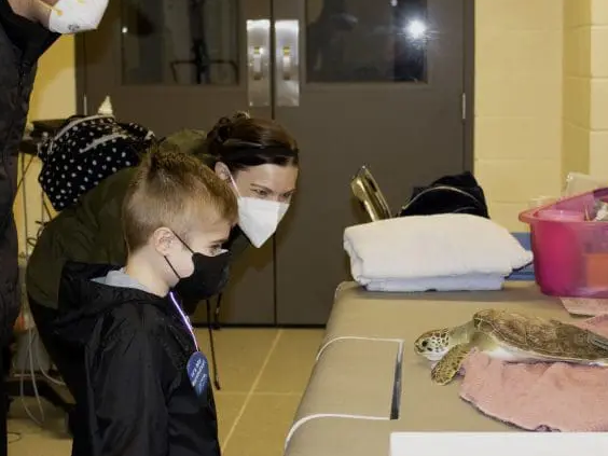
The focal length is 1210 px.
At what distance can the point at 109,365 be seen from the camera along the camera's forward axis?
1753mm

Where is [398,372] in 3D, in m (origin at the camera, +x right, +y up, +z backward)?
(0.16, -0.25, -2.06)

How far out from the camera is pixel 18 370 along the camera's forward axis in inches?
175

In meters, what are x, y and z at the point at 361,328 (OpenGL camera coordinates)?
(0.12, -0.20, -2.41)

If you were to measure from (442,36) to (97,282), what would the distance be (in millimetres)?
3557

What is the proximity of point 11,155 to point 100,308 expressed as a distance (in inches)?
18.9

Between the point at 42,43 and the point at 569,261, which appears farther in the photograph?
the point at 569,261

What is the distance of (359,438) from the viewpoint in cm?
170

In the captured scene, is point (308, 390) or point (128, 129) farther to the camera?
point (128, 129)

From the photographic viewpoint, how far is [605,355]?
201 centimetres

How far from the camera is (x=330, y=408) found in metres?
1.85

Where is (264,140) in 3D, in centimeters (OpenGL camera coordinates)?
(-8, 17, -239)

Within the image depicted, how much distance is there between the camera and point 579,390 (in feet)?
5.99

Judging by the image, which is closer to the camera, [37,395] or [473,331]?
[473,331]

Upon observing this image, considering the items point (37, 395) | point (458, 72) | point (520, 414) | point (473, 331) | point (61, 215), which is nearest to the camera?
point (520, 414)

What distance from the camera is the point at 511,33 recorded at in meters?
5.09

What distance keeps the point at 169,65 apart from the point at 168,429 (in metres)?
3.72

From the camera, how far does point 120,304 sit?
1804 mm

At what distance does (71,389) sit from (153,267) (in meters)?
0.63

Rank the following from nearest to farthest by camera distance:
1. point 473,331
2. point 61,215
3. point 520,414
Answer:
point 520,414, point 473,331, point 61,215

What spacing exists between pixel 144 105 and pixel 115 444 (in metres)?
3.73

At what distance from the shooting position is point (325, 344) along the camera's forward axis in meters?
2.31

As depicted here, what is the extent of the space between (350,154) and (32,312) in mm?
2806
